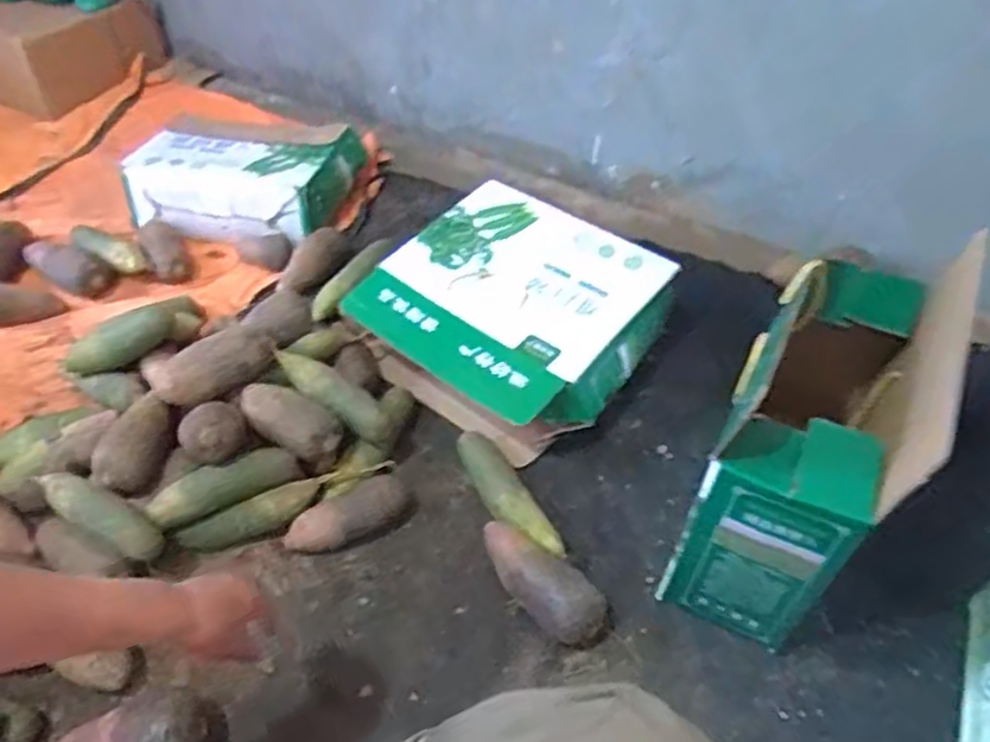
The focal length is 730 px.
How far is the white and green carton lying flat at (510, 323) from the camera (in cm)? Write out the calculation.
Edge pixels: (390, 252), (606, 409)
True size ~ 39.1 cm
Size in the image = sqrt((606 - 390)**2 + (409 - 252)**2) = 267 px
Distance = focal length * true size / size in the image = 730 * 39.1 / 267 = 106.9 cm
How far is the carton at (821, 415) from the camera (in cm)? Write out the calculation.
Edge pixels: (983, 232), (658, 599)
True size ~ 54.5 cm
Size in the image = sqrt((983 - 658)**2 + (599 - 232)**2) = 490 px
Distance = focal length * true size / size in the image = 730 * 54.5 / 490 = 81.2 cm
